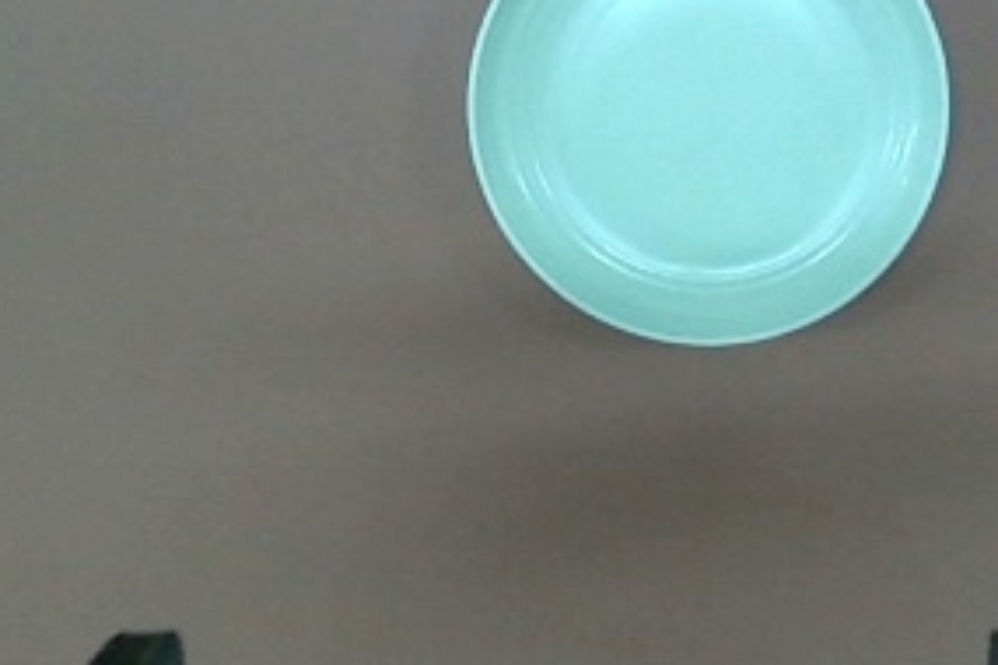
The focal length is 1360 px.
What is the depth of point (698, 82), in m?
0.578
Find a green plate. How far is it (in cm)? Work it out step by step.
Pixel: (709, 64)
Edge pixels: (470, 108), (947, 108)
Size in the image = 947 − 470 = 477 px
Actual size ≈ 19.6 cm
Distance from the camera = focal length × actual size ÷ size in the image = 1360 × 19.6 ÷ 477 = 55.9 cm
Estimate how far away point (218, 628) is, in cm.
62.0
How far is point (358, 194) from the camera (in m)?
0.592
